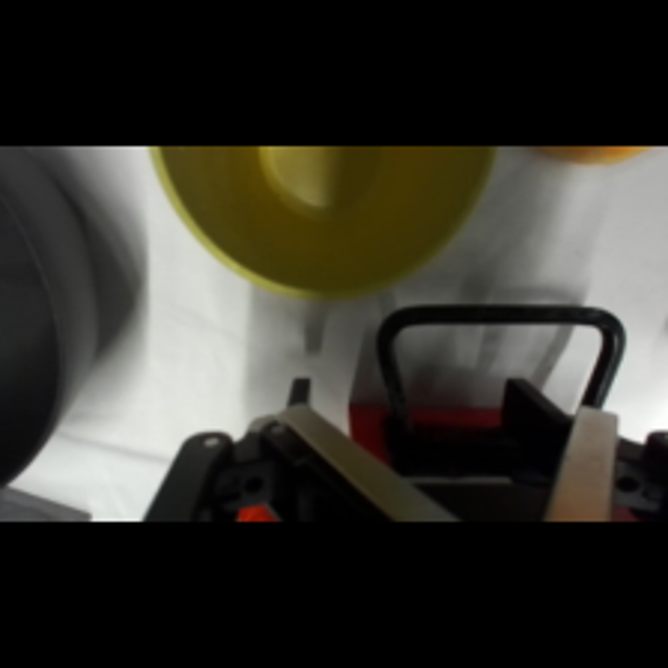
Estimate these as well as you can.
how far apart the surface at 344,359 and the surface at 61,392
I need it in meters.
0.119 m
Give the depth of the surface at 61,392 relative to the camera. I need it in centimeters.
12.1 cm
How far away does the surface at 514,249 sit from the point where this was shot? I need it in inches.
6.7 in
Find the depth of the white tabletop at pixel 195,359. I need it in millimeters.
187 mm
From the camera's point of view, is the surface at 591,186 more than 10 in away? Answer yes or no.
No
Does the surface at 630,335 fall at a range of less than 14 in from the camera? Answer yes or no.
Yes
